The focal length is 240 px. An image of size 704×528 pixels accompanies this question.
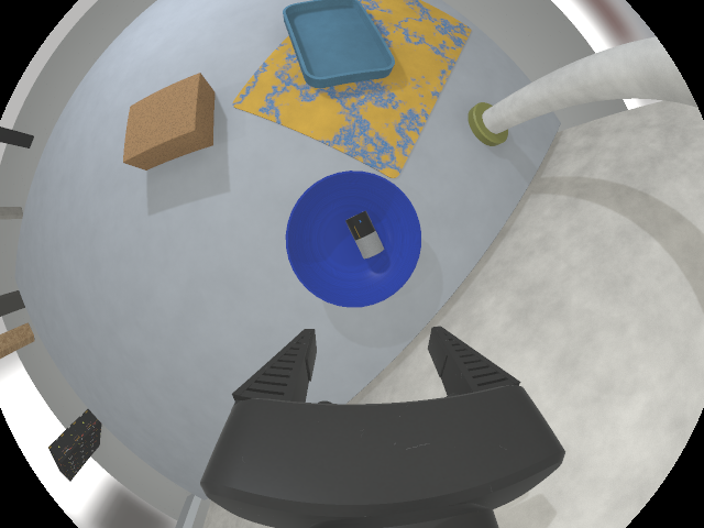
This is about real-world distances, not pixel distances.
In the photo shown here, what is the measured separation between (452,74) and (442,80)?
4.1cm

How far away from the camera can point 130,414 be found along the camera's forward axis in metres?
0.338

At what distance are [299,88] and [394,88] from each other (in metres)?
0.162

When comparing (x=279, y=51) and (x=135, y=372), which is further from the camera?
(x=135, y=372)

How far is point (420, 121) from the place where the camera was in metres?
0.342

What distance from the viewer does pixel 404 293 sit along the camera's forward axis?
37.7 cm

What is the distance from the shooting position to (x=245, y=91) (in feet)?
0.981

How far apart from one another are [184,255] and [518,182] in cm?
64.2

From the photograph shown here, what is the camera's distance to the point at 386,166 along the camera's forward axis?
0.346 metres

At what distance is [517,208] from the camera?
0.422 m

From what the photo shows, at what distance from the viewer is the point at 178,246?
0.321 m

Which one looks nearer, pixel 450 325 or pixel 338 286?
pixel 338 286

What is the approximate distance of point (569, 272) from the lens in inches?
8.78

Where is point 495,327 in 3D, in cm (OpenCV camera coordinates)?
(20.5, 9.1, 28.7)

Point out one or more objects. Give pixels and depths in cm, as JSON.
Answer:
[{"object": "box", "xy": [169, 123], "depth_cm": 23.1}, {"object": "tray", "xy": [337, 43], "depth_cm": 30.0}, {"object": "bowl", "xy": [336, 249], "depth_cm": 35.1}, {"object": "battery", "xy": [364, 234], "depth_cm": 31.9}]

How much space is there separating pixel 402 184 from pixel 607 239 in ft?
1.077

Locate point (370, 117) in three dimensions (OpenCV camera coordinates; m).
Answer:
(0.029, -0.238, 0.332)

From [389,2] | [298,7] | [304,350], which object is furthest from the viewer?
[389,2]
